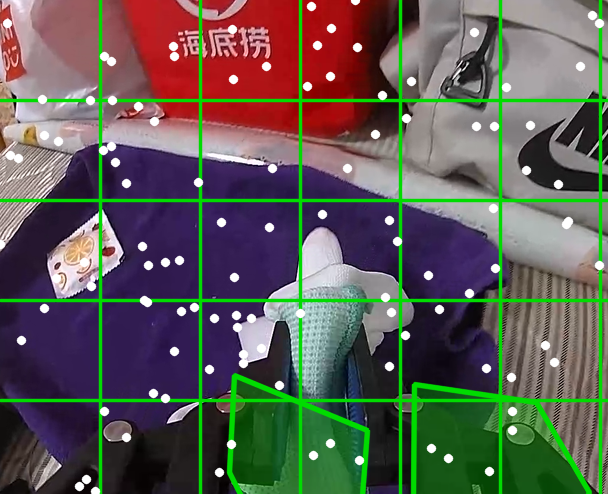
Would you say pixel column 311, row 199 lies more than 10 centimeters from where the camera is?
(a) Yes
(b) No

a

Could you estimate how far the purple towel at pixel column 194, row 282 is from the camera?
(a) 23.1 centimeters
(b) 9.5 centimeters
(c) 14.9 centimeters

a

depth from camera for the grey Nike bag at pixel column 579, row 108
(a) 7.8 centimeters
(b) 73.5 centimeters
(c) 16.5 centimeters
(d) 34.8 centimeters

c

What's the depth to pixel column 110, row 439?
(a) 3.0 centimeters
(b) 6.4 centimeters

b

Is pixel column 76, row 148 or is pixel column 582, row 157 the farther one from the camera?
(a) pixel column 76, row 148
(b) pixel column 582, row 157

a

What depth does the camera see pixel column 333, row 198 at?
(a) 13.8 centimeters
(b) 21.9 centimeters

b

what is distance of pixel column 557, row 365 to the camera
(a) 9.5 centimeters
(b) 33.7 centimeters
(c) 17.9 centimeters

c

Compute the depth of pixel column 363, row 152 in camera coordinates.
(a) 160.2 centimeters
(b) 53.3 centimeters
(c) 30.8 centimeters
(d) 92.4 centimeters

c

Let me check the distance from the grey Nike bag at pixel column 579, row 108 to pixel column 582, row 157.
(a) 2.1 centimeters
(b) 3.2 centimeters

b

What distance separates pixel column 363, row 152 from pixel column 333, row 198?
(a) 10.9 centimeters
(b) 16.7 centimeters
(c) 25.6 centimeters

a

